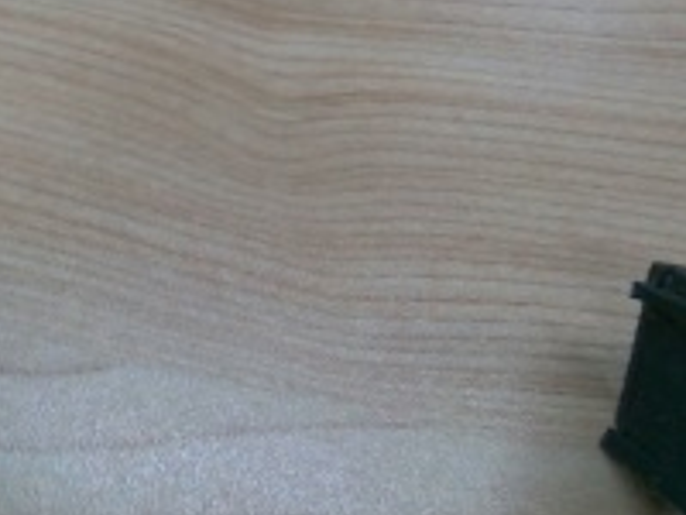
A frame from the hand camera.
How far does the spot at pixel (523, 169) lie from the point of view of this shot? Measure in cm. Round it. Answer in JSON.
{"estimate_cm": 12}

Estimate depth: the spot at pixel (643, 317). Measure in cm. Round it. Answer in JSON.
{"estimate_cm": 9}

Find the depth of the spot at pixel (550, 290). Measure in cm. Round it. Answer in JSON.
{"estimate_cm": 11}

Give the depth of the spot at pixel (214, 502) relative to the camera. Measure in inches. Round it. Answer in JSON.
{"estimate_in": 4}

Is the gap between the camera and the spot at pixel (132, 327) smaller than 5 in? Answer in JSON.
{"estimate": true}

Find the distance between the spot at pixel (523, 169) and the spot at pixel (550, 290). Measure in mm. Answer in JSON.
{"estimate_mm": 20}

